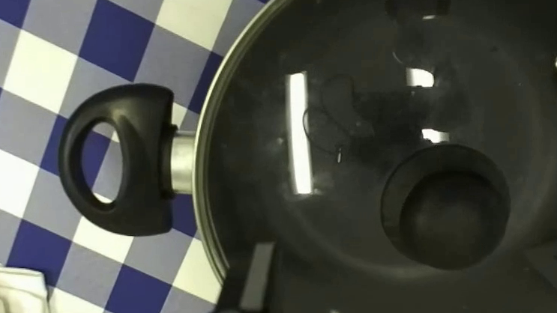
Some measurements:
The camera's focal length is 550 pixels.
sensor-to-knob at (455, 220) distance ... 23.6 centimeters
pixel (275, 10) depth from viewpoint ... 27.7 centimeters
distance from camera to pixel (77, 84) ... 40.6 centimeters
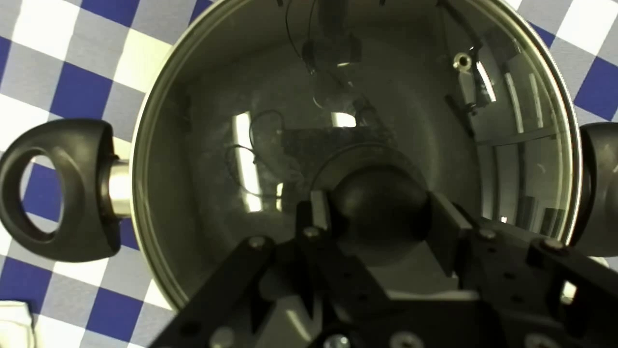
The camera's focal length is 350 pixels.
sensor-to-pixel (166, 201) distance ... 21.5 centimeters
pixel (574, 37) depth from viewpoint ... 30.1 centimeters
distance from camera to pixel (23, 236) ... 19.6 centimeters
